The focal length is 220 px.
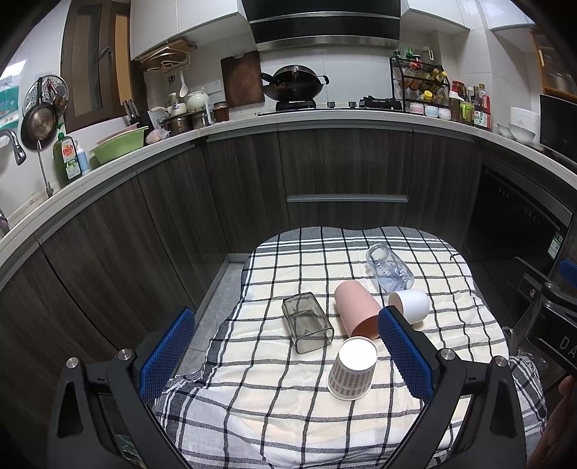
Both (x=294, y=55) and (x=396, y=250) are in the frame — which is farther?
(x=294, y=55)

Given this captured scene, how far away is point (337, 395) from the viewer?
0.270 meters

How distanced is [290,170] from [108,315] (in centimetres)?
91.0

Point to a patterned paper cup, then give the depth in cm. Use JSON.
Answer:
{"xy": [352, 368], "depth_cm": 22.3}

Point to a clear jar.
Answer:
(390, 267)

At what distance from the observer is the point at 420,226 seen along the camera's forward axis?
3.288ft

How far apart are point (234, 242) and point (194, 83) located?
1196 mm

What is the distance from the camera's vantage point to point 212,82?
3.874 ft

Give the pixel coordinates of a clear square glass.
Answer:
(307, 321)

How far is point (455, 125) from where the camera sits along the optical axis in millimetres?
656

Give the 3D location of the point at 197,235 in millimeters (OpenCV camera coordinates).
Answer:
(-409, -43, 974)

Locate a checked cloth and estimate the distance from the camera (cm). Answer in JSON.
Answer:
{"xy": [274, 397], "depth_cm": 28.1}

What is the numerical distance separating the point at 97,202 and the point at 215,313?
0.787 metres

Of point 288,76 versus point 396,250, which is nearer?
point 396,250

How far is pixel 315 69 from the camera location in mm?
1094

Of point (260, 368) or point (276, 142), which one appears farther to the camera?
point (276, 142)

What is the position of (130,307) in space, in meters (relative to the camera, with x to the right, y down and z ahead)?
(-0.486, 0.199, 0.550)

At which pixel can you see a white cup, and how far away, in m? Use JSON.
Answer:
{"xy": [411, 305], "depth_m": 0.326}

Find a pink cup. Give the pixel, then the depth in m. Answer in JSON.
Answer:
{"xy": [355, 314], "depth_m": 0.331}

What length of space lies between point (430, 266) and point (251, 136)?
85.8 cm

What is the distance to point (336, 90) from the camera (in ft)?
3.795

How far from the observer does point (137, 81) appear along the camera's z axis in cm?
98.8

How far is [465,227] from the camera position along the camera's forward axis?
919mm
